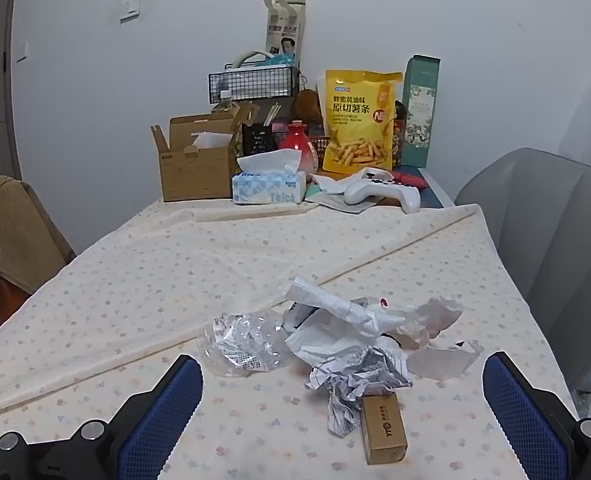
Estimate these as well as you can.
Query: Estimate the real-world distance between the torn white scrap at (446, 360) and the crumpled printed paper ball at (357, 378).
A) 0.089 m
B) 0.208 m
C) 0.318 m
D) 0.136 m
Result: A) 0.089 m
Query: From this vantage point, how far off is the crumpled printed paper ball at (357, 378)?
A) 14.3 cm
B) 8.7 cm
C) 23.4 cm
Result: C) 23.4 cm
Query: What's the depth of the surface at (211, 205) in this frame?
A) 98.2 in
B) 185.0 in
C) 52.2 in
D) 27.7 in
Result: D) 27.7 in
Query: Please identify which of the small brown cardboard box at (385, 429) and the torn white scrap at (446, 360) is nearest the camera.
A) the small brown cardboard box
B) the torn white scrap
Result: A) the small brown cardboard box
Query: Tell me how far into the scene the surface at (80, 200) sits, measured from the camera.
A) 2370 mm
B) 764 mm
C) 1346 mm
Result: C) 1346 mm
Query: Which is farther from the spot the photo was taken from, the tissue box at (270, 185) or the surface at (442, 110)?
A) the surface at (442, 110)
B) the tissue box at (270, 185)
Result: A) the surface at (442, 110)
